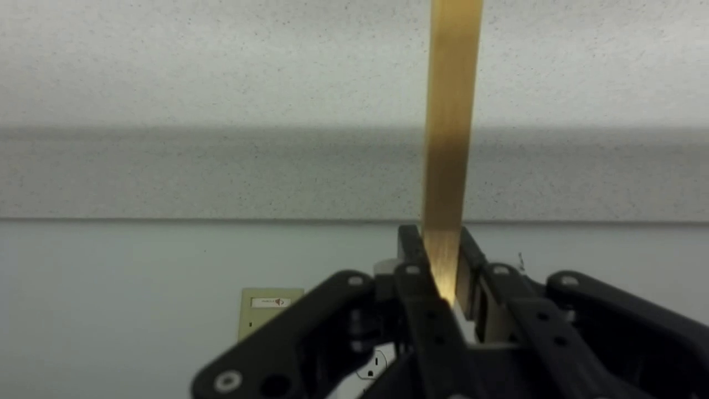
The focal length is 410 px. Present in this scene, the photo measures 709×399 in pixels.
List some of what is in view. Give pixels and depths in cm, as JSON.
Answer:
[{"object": "handle", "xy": [451, 100], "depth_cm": 12.2}]

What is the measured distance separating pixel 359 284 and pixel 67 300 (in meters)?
0.51

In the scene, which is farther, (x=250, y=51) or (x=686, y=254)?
(x=686, y=254)

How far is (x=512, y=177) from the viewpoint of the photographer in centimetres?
48.8

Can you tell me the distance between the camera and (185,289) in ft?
1.58

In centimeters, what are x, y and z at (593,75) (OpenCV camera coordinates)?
(21.6, -11.4, 36.9)

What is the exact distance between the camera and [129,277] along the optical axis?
488mm

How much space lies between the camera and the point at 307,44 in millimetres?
334

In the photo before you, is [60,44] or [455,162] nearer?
[455,162]

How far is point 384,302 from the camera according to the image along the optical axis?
0.396ft

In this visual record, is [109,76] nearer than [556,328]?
No

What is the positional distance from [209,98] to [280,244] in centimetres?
18.5

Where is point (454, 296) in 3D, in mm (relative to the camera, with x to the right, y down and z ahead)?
(37, 36, 151)

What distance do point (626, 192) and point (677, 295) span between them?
0.424 ft

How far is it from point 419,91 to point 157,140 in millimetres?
321

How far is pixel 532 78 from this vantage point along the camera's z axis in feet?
1.23

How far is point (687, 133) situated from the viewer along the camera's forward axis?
46.7 centimetres

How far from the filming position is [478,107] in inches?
16.66
